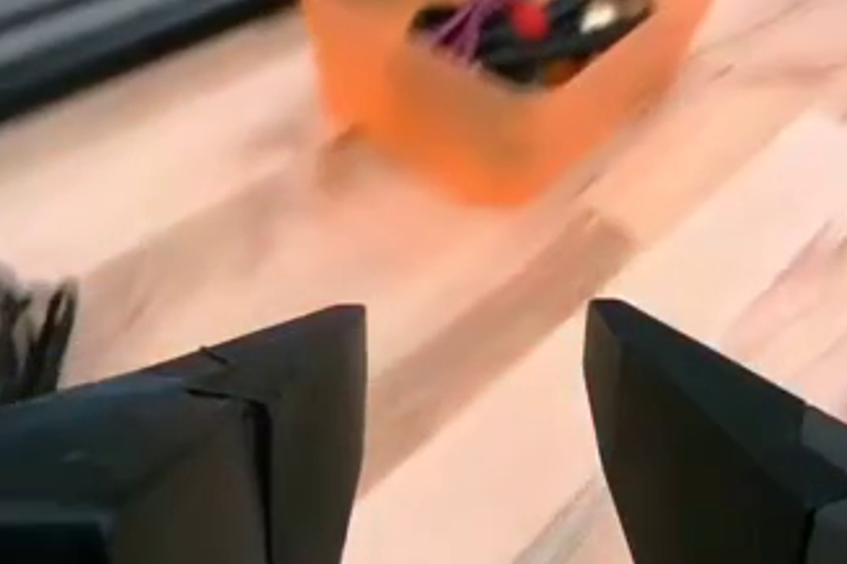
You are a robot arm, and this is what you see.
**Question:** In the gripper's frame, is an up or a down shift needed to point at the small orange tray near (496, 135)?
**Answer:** down

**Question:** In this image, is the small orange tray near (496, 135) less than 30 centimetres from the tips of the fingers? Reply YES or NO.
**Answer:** YES

